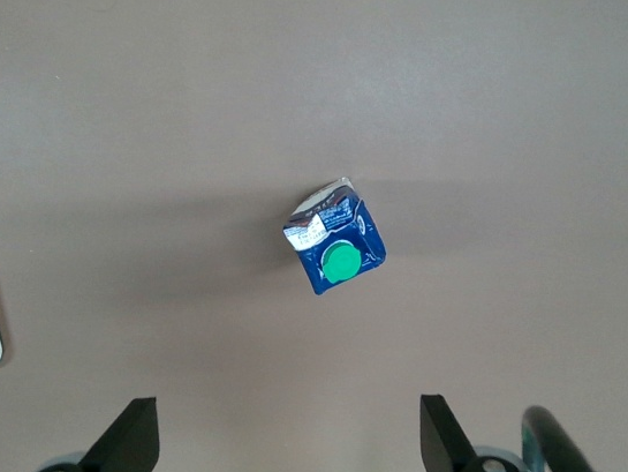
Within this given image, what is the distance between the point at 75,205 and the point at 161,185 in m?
0.115

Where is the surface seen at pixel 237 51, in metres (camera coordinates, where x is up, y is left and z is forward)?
(0.217, 0.089, 0.526)

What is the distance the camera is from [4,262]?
1.909ft

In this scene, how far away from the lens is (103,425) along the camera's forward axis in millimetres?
630

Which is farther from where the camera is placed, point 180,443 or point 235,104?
point 180,443

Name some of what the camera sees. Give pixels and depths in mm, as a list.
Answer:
- milk (338,252): 369 mm

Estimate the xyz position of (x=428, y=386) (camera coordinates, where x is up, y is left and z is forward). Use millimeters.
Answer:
(-208, -158, 612)

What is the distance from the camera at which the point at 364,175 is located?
1.816 ft

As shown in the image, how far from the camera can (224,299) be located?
58.9 cm

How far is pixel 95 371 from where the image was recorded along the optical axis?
61.3 centimetres

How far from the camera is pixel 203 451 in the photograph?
638mm

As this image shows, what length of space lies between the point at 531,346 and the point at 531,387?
0.062 m

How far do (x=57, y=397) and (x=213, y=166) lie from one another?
398 millimetres

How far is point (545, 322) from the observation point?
591 millimetres

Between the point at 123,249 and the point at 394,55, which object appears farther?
the point at 123,249

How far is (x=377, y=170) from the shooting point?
0.552 m

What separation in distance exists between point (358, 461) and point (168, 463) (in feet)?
0.906

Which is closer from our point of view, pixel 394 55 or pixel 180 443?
pixel 394 55
